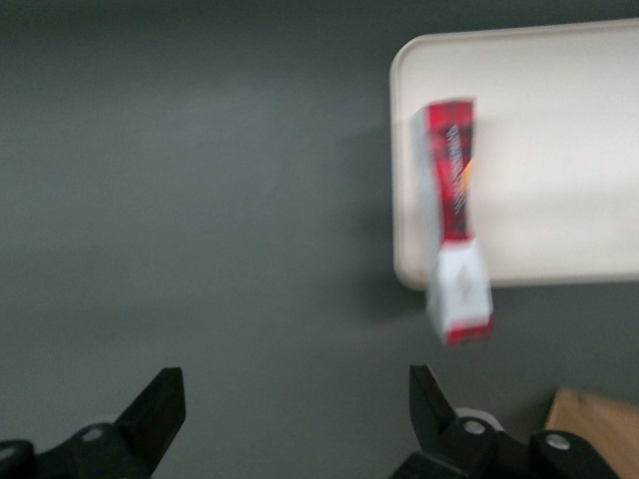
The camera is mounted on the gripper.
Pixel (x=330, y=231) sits 44.6 cm from the camera.
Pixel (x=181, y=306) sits 47.3 cm from the camera.
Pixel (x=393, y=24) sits 39.6 cm from the camera.
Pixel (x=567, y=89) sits 40.2 cm from the camera.
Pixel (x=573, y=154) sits 41.6 cm from the camera.
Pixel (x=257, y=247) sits 45.3 cm from the camera.
